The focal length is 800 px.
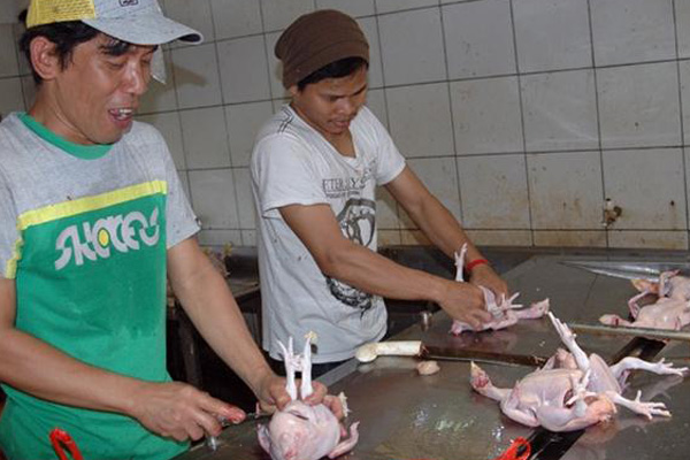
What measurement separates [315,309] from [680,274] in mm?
1123

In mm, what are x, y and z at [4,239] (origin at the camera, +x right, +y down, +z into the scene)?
(-626, 18, 1466)

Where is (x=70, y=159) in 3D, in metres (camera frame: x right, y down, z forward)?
(-0.55, -0.14, 1.59)

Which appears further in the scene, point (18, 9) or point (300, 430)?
point (18, 9)

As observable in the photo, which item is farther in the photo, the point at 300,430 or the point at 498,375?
the point at 498,375

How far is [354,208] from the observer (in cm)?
235

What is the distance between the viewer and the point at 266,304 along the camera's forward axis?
7.96ft

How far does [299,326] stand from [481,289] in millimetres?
535

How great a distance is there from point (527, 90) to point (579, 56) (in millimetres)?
217

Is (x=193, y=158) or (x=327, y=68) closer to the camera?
(x=327, y=68)

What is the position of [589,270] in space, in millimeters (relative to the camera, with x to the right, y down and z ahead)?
(781, 130, 2553)

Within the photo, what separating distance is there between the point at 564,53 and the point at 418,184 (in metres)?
0.73

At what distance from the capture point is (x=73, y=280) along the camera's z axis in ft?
5.20

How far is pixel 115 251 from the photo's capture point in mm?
1649

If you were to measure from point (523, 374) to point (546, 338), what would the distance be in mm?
227

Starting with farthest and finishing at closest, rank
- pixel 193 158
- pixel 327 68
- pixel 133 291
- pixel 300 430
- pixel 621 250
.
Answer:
pixel 193 158, pixel 621 250, pixel 327 68, pixel 133 291, pixel 300 430

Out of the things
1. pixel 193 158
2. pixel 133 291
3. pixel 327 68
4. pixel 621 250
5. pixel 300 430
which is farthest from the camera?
pixel 193 158

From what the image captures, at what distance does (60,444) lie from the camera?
1532 millimetres

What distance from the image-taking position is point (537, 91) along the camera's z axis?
114 inches

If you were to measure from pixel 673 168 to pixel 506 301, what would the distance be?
37.7 inches

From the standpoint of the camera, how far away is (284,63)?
2264mm

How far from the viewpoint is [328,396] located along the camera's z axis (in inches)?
63.2

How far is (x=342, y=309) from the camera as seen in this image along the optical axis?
229cm
